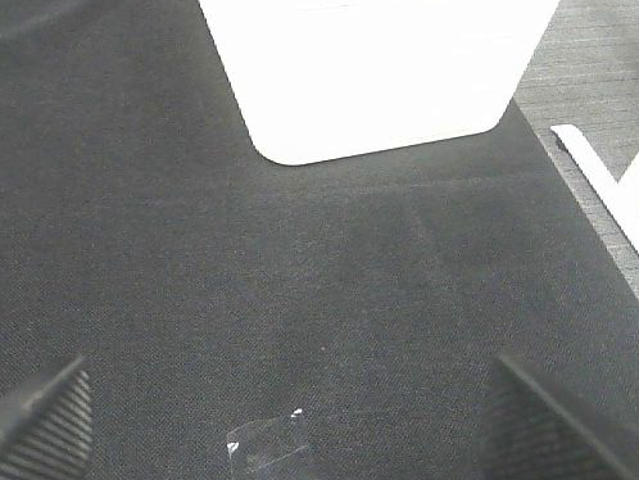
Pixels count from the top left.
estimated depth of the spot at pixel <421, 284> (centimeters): 43.8
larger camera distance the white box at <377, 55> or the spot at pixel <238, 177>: spot at pixel <238, 177>
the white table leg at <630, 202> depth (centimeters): 137.1
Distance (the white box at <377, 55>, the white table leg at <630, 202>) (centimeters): 112.7
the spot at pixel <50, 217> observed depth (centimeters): 44.5
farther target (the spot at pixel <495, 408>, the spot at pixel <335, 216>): spot at pixel <335, 216>
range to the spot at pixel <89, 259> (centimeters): 42.6
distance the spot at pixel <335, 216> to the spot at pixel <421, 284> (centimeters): 8.1
